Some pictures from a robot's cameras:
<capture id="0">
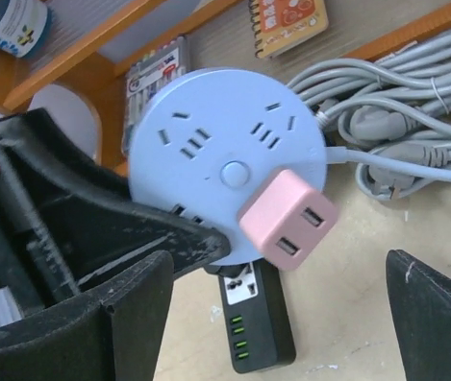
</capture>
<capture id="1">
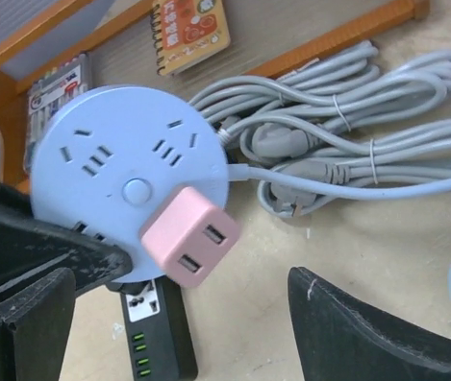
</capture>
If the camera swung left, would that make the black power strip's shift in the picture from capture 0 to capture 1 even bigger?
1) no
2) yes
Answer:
1
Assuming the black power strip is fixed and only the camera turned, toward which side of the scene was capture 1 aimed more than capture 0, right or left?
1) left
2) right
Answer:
2
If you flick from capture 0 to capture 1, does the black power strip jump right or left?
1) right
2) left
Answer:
2
